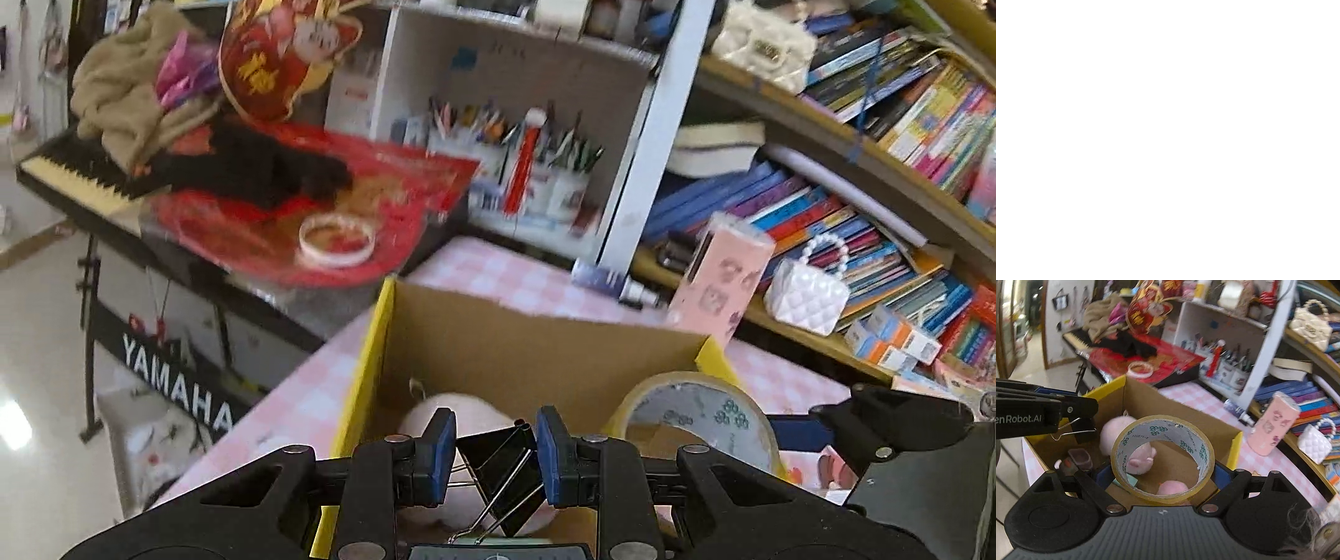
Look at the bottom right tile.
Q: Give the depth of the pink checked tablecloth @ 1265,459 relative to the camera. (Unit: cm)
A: 38 centimeters.
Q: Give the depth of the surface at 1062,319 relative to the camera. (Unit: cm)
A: 155 centimeters.
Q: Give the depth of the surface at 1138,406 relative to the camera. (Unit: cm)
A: 31 centimeters.
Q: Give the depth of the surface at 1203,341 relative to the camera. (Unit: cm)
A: 72 centimeters.
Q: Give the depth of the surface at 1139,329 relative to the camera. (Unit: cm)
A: 69 centimeters.
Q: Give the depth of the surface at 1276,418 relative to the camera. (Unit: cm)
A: 32 centimeters.
